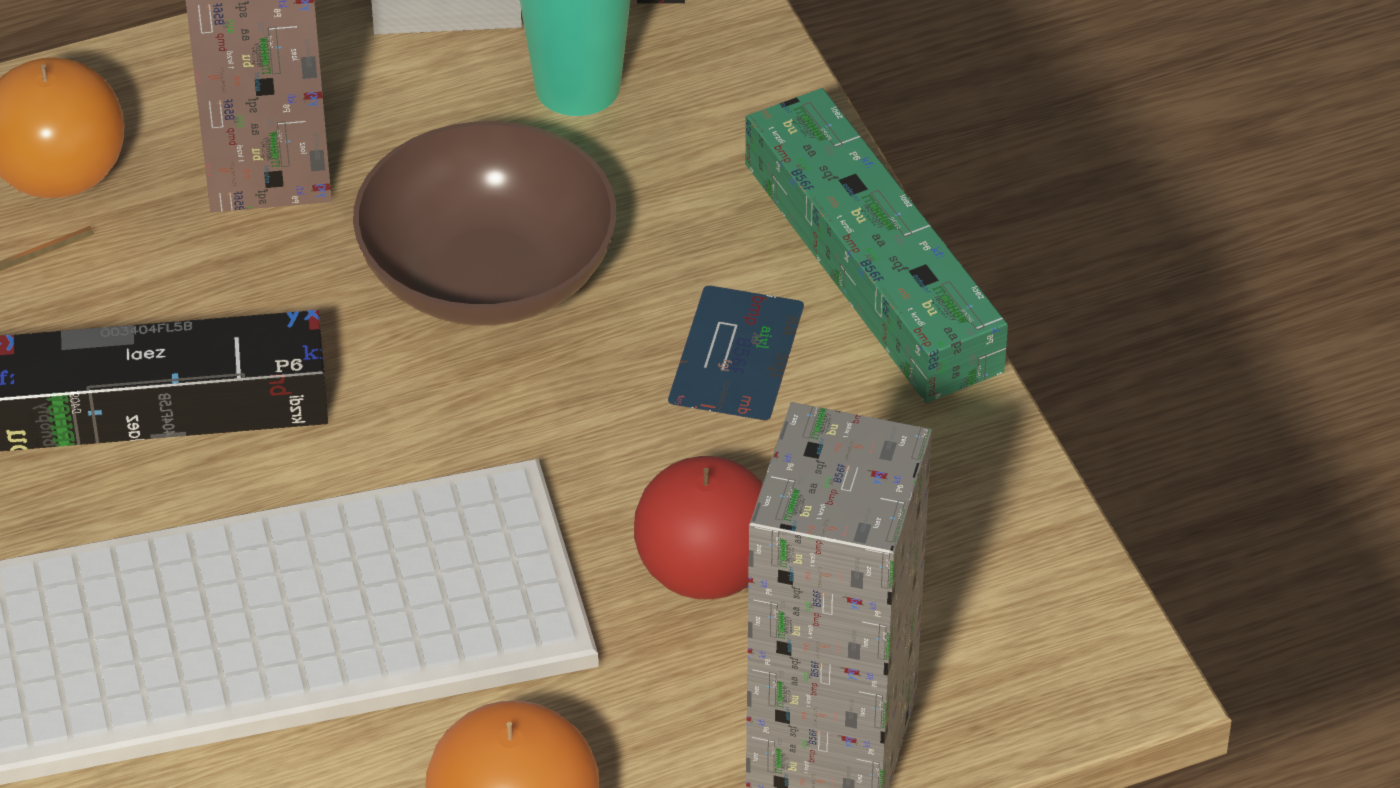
Which is closest to the camera between the box at x=835, y=600 and the card at x=736, y=352? Pretty sure it's the box.
Estimate the camera's range to the point at x=1341, y=304. [m] Roughly is fine. About 3.2 metres from the camera.
What's the camera's distance to the keyboard at x=284, y=619? [m] Roughly is fine. Close to 2.1 metres.
I'm wondering how far the keyboard at x=284, y=619 is from the card at x=736, y=352. [m] Roughly is fine. Roughly 0.3 metres in a straight line.
